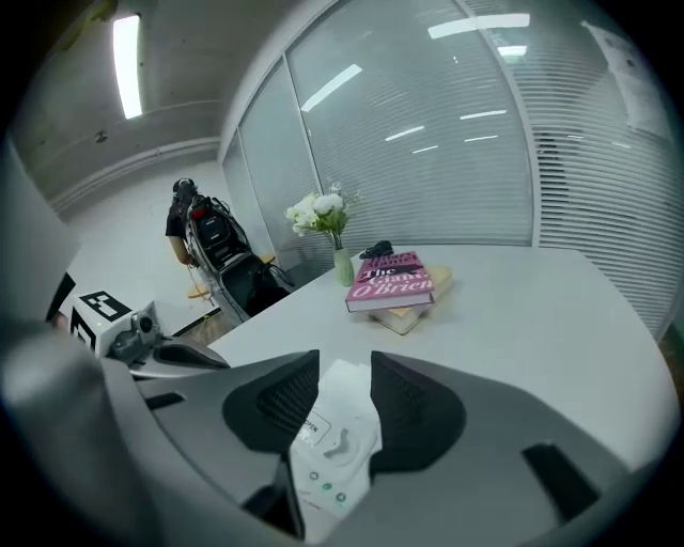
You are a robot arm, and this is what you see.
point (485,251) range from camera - 48 centimeters
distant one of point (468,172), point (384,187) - point (384,187)
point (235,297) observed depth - 79 centimeters
